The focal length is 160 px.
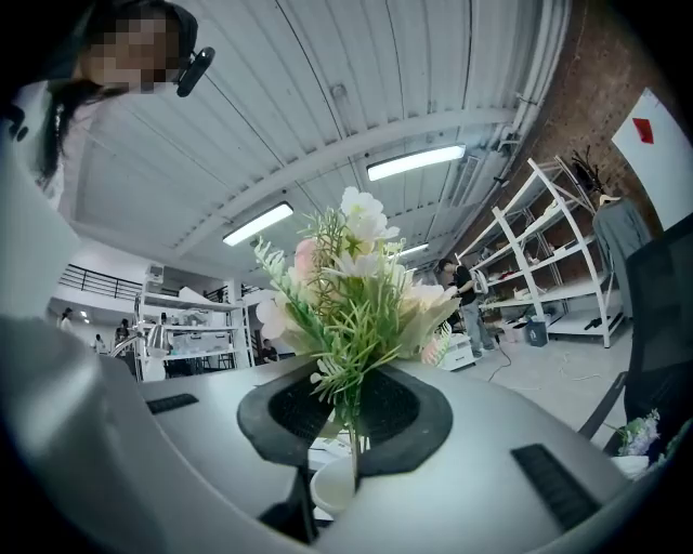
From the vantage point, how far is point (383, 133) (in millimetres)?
1431

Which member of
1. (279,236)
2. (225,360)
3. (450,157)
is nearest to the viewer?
(450,157)

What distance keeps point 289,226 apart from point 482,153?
3306 millimetres

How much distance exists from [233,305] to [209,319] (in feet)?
2.006

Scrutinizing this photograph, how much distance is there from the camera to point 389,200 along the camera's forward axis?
2.765 m

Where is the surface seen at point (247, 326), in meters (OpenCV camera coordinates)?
(-2.124, 1.181, 3.036)

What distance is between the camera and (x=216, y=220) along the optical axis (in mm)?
1888

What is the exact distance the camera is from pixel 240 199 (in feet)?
5.886

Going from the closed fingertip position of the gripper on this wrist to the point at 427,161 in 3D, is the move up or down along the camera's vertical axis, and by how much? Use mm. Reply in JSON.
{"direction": "up", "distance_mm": 1290}

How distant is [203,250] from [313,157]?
2.759m

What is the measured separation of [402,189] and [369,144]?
128.2 centimetres

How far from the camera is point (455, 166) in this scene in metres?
2.105

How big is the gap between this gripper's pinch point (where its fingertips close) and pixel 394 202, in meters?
3.159

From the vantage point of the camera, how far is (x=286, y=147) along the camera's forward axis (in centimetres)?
145.2

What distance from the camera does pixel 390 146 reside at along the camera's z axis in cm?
171.8

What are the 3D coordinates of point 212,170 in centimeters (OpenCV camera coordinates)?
(-152.6, -112.6, 135.8)

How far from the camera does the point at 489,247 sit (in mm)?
2754

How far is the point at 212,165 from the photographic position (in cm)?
130.0

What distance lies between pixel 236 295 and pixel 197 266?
1131 millimetres

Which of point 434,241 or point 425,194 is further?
point 434,241

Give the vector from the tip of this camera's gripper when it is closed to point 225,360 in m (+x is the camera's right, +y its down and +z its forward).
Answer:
(-3.784, 2.755, 3.885)

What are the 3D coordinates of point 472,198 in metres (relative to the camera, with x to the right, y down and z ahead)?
(2.349, -1.359, 2.520)

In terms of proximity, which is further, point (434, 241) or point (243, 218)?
point (434, 241)

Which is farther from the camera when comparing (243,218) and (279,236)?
(279,236)

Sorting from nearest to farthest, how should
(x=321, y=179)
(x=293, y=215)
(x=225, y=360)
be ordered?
(x=321, y=179) → (x=293, y=215) → (x=225, y=360)

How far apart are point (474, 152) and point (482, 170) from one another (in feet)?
1.034

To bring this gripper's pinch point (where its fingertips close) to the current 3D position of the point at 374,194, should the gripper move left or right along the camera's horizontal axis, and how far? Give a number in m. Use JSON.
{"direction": "right", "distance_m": 0.429}
